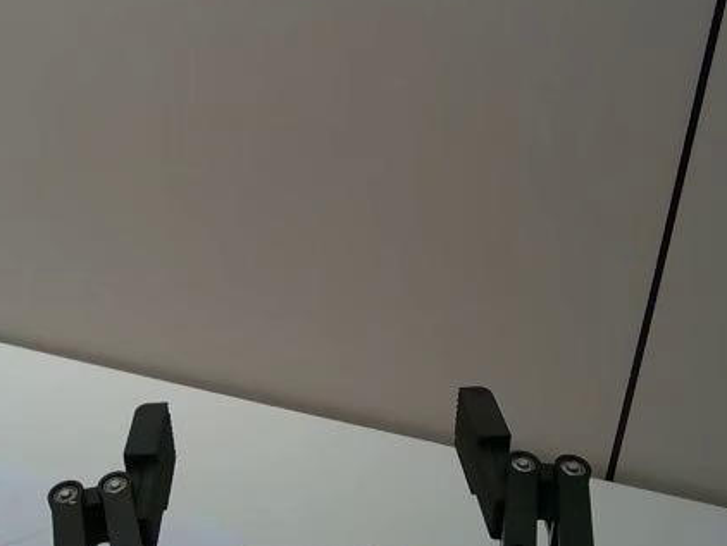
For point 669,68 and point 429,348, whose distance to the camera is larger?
Point 429,348.
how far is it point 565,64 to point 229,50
8.3 inches.
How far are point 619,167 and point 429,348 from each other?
6.7 inches.
